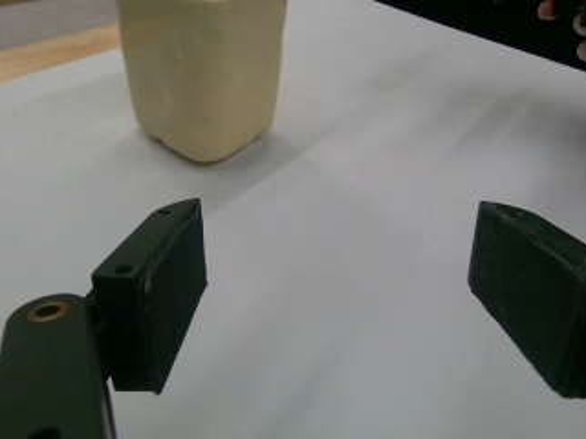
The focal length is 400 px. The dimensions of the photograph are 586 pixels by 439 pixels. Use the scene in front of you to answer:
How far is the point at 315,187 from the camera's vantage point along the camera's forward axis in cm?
27.9

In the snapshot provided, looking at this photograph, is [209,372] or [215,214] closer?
[209,372]

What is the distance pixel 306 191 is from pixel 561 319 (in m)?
0.21

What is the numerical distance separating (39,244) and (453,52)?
0.49m

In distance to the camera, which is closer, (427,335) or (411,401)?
(411,401)

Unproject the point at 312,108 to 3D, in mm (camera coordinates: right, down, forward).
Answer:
(17, -99, 355)

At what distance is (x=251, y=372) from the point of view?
0.18m

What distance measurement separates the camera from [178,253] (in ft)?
0.28

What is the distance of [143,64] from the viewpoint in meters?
0.24

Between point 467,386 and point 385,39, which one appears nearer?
point 467,386

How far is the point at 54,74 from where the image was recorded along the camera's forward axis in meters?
0.34

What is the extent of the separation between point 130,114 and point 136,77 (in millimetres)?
67

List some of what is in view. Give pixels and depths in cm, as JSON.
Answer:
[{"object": "cup", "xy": [202, 74], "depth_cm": 22.4}]

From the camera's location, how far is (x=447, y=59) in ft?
1.56

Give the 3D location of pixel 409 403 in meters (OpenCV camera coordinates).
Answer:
(0.053, 0.083, 0.178)

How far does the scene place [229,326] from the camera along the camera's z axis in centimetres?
19.4

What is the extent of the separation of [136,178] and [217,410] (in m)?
0.16

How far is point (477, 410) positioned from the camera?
180mm
